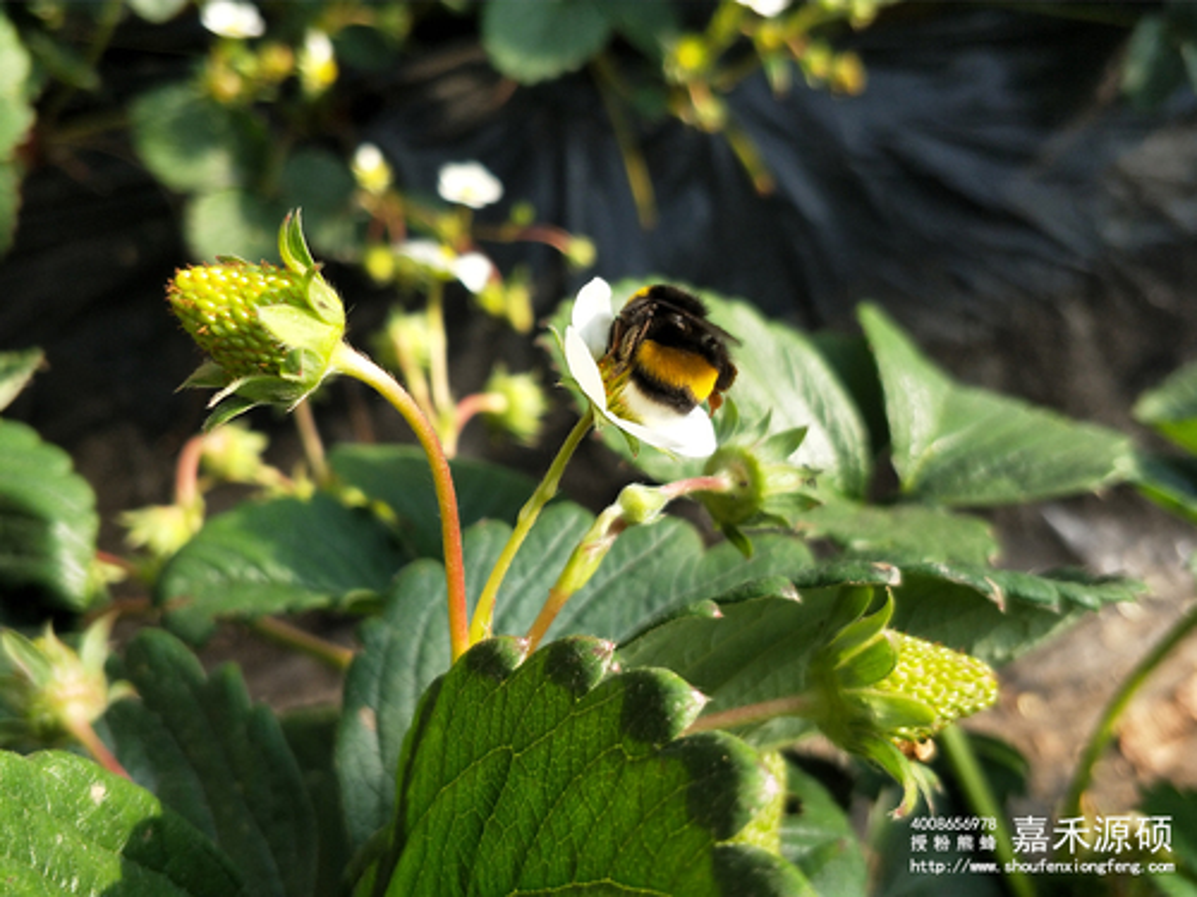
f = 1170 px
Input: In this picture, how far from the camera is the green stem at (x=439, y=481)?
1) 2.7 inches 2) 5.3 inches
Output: 2) 5.3 inches
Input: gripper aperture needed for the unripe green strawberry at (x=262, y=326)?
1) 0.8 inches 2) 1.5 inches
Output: 1) 0.8 inches
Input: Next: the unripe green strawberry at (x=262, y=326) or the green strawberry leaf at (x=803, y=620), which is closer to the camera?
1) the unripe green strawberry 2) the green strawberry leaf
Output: 1) the unripe green strawberry
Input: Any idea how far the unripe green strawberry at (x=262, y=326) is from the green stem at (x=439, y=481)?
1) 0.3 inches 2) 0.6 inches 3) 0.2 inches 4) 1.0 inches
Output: 4) 1.0 inches
